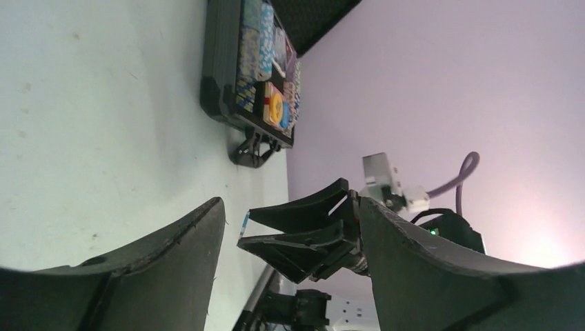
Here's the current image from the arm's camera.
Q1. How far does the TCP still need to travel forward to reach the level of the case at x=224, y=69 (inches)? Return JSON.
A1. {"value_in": 10.2}

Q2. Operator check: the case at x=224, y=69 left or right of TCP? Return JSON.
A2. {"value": "left"}

